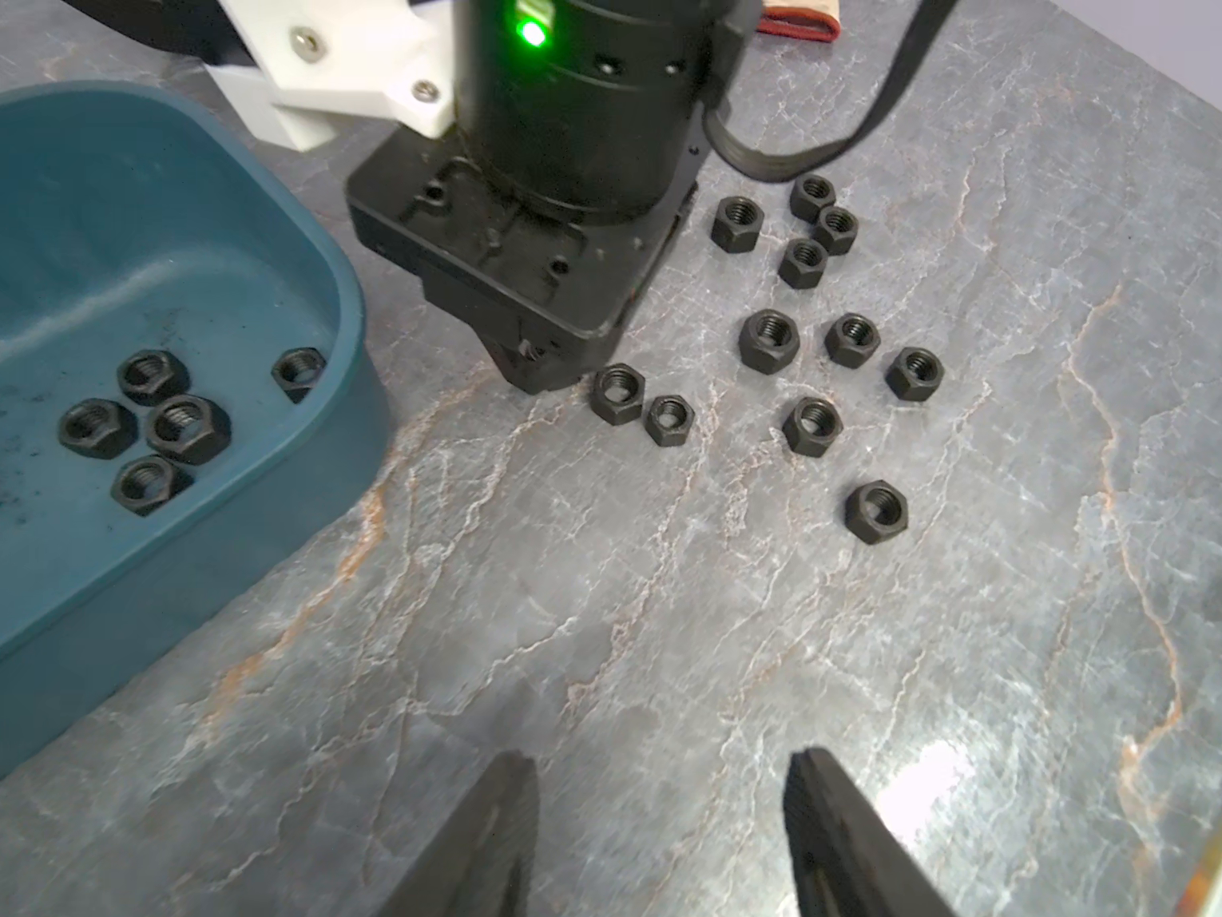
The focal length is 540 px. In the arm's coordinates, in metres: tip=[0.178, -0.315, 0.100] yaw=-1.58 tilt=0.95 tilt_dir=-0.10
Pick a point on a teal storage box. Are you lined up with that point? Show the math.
Teal storage box: pixel (85, 228)
Where the gripper would land if lowered straight down: (619, 773)
Offset right in the image ~ -0.203 m
Offset up in the image ~ 0.166 m
Image right, in the arm's axes = (cos(yaw), sin(yaw)) = (cos(-1.58), sin(-1.58)) = (-0.009, -1.000)
Image up, in the arm's axes = (-sin(yaw), cos(yaw)) = (1.000, -0.009)
Move = offset right * image right + offset up * image up = -0.203 * (-0.009, -1.000) + 0.166 * (1.000, -0.009) = (0.168, 0.202) m
Goal = tip + move = (0.178, -0.315) + (0.168, 0.202) = (0.346, -0.113) m
Length of the move = sqrt(0.168**2 + 0.202**2) = 0.263 m
Lined up (within 0.02 m)? 0.263 >= 0.02, so no
